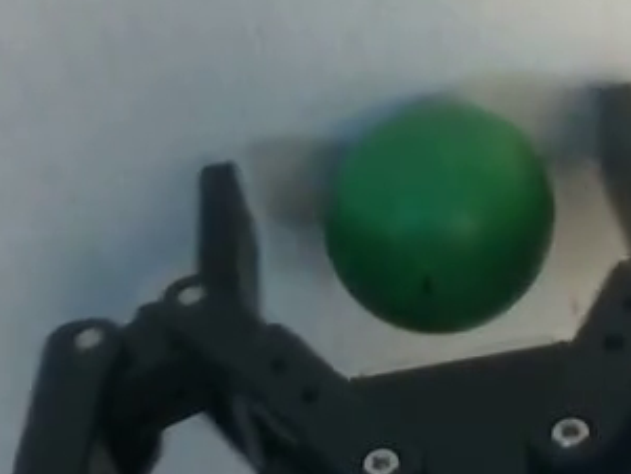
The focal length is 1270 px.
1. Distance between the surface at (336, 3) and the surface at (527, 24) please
The actual distance between the surface at (336, 3) and the surface at (527, 24) is close to 3.6 cm.
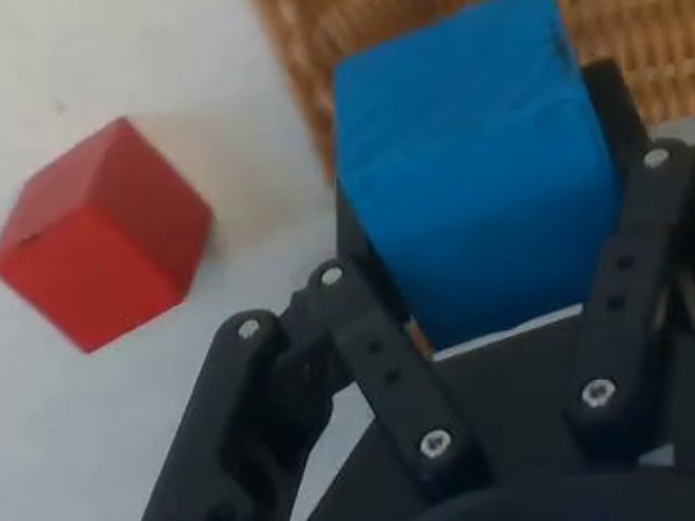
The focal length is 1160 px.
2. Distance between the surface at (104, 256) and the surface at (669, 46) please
The actual distance between the surface at (104, 256) and the surface at (669, 46) is close to 18.7 cm.
